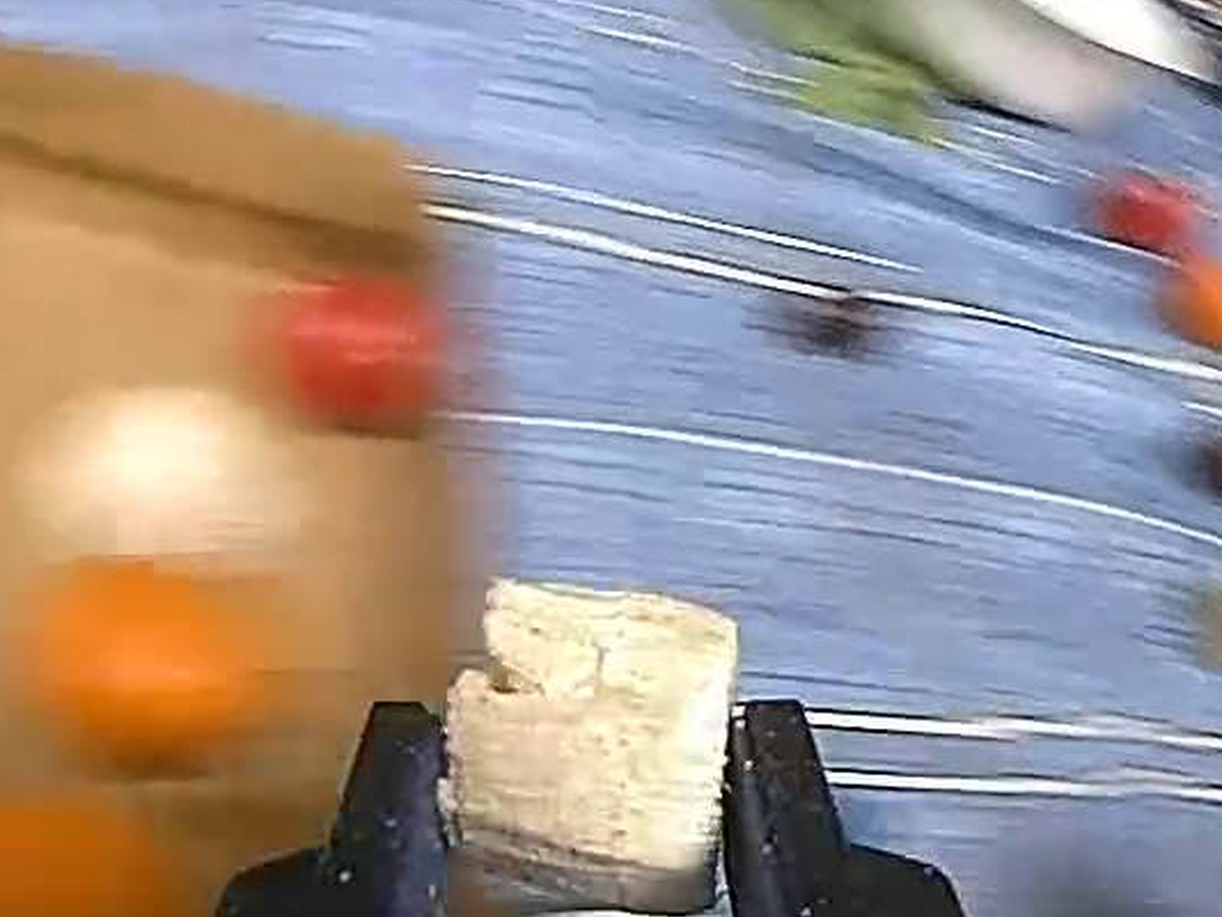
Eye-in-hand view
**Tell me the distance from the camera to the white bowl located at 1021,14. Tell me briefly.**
481 millimetres or so.

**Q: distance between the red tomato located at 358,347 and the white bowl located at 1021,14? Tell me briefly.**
Approximately 321 millimetres.

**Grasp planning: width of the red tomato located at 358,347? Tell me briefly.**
Roughly 30 millimetres.

